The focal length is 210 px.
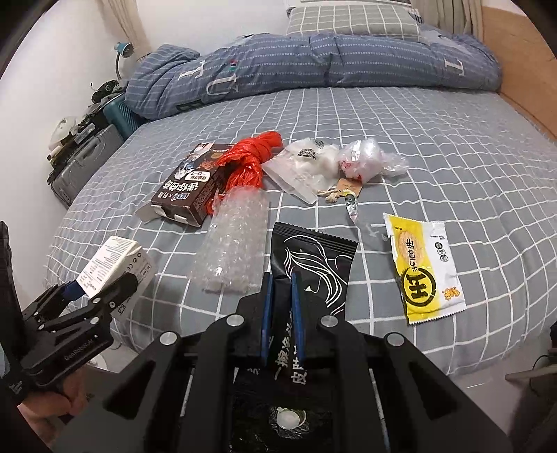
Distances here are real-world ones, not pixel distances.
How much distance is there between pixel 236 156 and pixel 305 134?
184 mm

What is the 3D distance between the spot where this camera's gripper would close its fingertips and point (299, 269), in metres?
0.013

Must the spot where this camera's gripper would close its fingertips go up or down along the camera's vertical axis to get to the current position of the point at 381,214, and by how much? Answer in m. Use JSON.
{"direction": "up", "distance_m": 0.052}

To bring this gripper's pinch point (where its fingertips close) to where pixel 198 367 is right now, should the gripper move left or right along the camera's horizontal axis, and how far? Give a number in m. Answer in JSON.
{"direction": "left", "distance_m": 0.027}

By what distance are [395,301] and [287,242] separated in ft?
0.393

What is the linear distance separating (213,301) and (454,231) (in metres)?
0.295

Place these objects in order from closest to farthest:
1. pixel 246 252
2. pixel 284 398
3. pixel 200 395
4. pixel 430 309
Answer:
pixel 200 395 → pixel 284 398 → pixel 430 309 → pixel 246 252

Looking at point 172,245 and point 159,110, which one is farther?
point 159,110

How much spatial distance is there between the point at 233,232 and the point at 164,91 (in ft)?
3.308

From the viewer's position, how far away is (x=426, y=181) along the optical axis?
266 millimetres

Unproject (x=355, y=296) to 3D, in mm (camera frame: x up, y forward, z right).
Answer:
(-63, 181, 65)

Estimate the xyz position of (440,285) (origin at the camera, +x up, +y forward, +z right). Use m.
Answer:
(-0.056, 0.161, 0.152)

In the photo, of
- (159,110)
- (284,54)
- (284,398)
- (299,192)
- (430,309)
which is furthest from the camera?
(159,110)

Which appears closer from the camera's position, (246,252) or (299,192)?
(246,252)

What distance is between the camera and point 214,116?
0.654 meters

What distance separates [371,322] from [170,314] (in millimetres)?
214

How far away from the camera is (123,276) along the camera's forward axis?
138 millimetres

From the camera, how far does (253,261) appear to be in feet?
0.704

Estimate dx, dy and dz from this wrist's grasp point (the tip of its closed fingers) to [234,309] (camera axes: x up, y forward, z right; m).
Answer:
(-0.045, 0.068, -0.050)

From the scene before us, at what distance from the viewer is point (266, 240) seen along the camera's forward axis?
249 millimetres

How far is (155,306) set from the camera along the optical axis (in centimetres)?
21.7

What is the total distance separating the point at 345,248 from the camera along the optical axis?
0.141 m

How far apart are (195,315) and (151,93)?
43.21 inches

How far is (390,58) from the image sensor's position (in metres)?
0.519

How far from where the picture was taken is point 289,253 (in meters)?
0.138

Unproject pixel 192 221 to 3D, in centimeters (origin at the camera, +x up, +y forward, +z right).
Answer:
(0.8, 28.2, -12.8)
